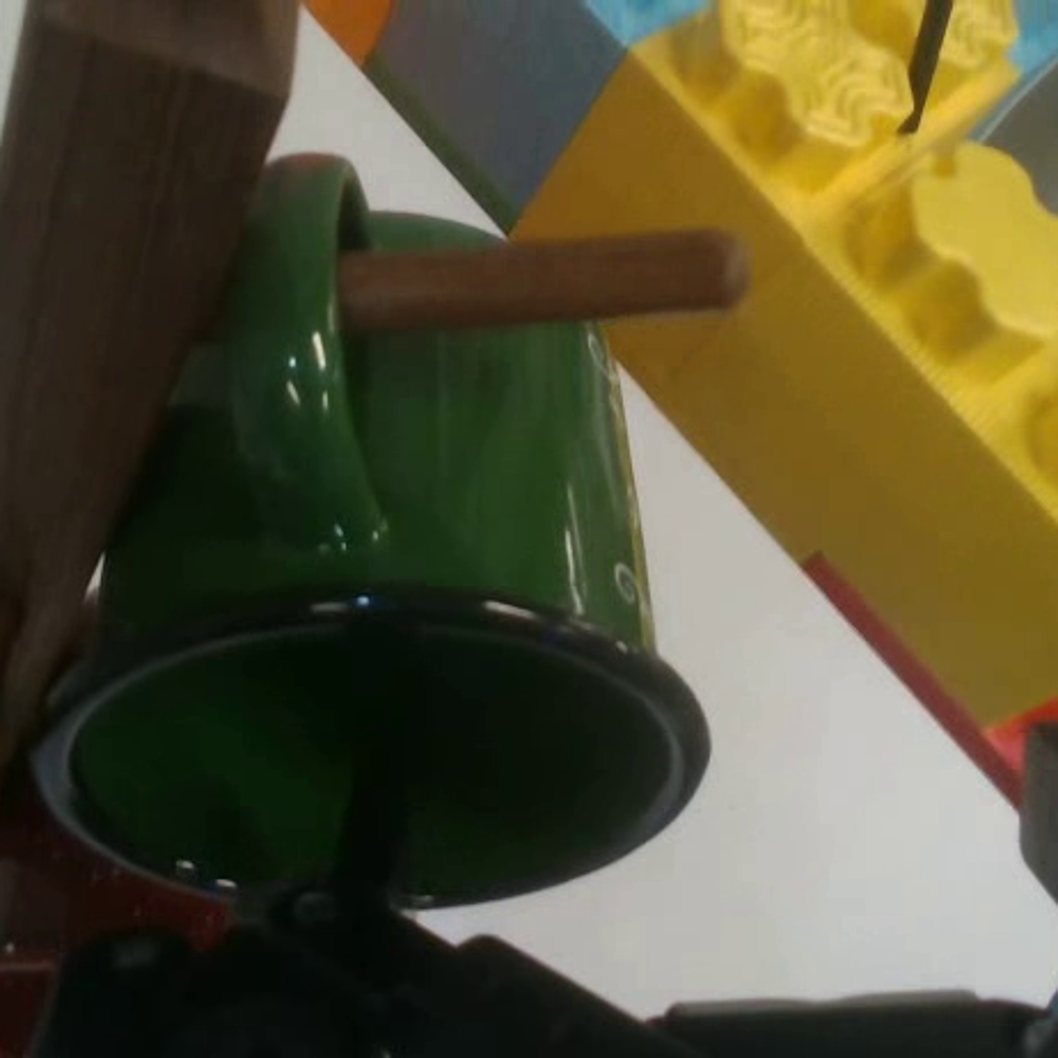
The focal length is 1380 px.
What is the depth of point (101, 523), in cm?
19.3
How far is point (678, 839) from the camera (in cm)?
48.1
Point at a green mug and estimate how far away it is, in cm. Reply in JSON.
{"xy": [374, 573], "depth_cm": 16.6}
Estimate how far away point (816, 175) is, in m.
0.87
